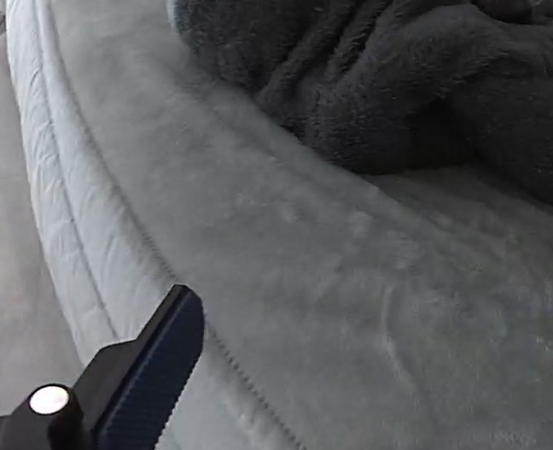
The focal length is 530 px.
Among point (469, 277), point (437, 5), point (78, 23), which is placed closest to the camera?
point (469, 277)

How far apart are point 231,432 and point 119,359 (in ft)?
0.496

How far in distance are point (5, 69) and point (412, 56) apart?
3.965 ft

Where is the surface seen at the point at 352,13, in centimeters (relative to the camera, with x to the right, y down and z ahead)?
(4.9, -14.4, 33.4)

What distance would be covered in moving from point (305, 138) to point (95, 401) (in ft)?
0.967

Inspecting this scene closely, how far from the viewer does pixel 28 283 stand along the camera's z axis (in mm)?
756

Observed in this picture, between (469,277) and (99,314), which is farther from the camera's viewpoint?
(99,314)

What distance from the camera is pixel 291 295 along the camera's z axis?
262mm

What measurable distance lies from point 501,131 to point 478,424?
203 millimetres

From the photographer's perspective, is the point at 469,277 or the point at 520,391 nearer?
the point at 520,391

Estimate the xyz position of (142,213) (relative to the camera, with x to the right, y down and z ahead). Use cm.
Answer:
(-8.1, -0.5, 30.8)

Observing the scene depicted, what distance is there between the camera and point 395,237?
0.303 m

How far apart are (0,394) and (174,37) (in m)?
0.515

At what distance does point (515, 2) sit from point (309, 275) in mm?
496

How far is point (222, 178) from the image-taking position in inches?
12.78

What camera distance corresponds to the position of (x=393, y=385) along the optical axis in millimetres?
227

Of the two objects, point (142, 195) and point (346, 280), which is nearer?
point (346, 280)

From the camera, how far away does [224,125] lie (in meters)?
0.362

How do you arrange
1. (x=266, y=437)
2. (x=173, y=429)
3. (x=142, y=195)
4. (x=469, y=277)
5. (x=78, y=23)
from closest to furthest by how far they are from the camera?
(x=266, y=437) → (x=173, y=429) → (x=469, y=277) → (x=142, y=195) → (x=78, y=23)

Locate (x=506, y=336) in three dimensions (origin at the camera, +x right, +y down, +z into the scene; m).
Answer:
(0.117, 0.061, 0.253)

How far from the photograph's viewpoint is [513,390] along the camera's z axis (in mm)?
226

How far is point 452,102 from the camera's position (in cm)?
32.5

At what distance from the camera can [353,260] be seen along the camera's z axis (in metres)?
0.284
